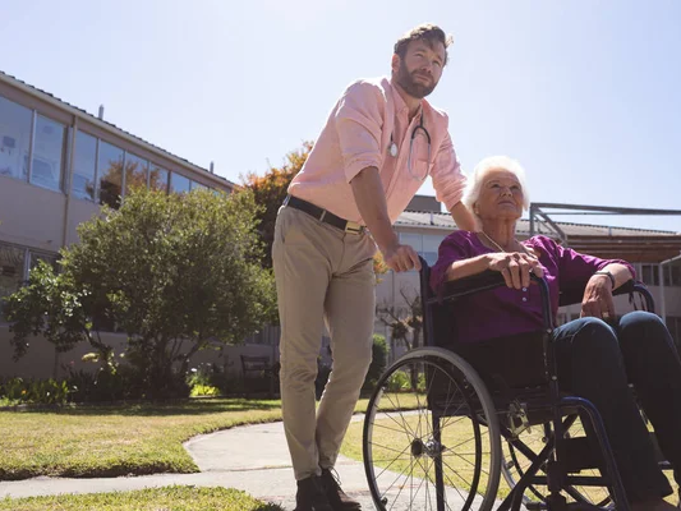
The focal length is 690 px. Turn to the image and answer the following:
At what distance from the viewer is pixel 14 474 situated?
11.9ft

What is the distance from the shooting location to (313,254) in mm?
2859

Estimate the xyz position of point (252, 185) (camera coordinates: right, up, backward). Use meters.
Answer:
(-2.42, 1.92, -19.02)

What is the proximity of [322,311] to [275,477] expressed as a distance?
1.24 metres

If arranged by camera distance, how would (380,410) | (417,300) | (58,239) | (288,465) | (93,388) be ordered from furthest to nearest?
(417,300), (58,239), (93,388), (288,465), (380,410)

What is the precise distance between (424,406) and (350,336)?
0.52m

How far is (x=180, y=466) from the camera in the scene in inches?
154

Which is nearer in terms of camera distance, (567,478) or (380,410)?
(567,478)

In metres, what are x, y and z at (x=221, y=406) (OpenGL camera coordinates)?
(-1.87, -2.38, -10.89)

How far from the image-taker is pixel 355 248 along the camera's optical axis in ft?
9.77

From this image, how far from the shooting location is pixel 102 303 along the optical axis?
1232cm

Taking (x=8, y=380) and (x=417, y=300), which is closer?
(x=8, y=380)

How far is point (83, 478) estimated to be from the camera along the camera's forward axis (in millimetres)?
3654

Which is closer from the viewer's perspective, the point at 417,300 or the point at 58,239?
the point at 58,239

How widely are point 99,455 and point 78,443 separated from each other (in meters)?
0.72

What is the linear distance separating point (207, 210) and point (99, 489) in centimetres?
996

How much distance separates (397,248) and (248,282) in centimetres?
1055

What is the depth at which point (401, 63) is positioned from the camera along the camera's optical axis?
291 centimetres

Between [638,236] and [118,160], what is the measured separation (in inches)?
482

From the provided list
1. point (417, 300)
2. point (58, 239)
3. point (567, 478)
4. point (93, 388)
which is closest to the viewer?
point (567, 478)

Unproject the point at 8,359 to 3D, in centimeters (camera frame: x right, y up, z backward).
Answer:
(-622, -195, -1296)

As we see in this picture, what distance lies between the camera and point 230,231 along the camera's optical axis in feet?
42.1

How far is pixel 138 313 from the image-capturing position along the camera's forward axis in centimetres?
1207
